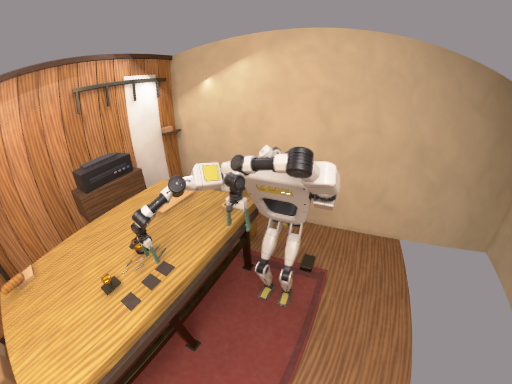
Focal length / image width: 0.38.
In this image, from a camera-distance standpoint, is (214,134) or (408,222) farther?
(214,134)

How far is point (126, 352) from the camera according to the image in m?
0.588

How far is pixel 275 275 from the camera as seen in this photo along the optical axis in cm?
200.3

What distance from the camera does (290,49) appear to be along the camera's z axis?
6.294ft

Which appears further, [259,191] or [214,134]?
[214,134]

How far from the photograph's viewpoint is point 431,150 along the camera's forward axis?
65.73 inches

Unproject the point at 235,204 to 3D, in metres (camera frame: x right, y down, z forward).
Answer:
(-0.096, 0.059, 0.915)

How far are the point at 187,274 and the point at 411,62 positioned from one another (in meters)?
2.933

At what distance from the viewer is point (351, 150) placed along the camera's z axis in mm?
2173

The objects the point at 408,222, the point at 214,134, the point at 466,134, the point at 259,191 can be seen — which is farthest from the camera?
the point at 214,134

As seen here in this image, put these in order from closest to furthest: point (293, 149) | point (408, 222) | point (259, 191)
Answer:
point (293, 149) → point (259, 191) → point (408, 222)

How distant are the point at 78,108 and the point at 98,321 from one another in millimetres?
2279

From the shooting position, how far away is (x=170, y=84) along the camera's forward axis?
2783 mm

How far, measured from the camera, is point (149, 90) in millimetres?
2438

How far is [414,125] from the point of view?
1.672 metres

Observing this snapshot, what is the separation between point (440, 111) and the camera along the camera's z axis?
4.670 feet

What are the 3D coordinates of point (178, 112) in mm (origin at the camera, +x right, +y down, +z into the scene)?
(-1348, -1383, 3029)

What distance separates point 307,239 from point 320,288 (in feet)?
2.727

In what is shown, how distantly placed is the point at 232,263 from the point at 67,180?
7.596 ft

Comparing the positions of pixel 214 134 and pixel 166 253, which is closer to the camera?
pixel 166 253

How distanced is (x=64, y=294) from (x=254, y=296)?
1.675 m

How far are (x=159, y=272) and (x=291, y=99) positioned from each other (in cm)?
227.5

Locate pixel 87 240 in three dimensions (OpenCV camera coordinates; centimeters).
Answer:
(-146.6, 42.2, 122.0)
